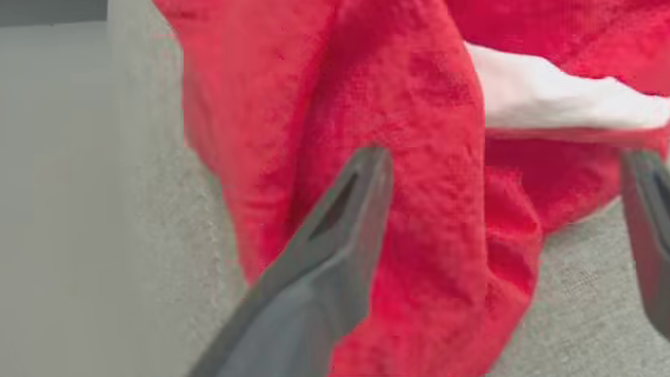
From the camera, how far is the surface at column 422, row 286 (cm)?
15.3 cm.
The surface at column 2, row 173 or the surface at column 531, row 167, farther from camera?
The surface at column 2, row 173.
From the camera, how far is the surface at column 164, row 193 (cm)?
25.9 cm.
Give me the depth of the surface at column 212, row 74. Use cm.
15.5 cm.
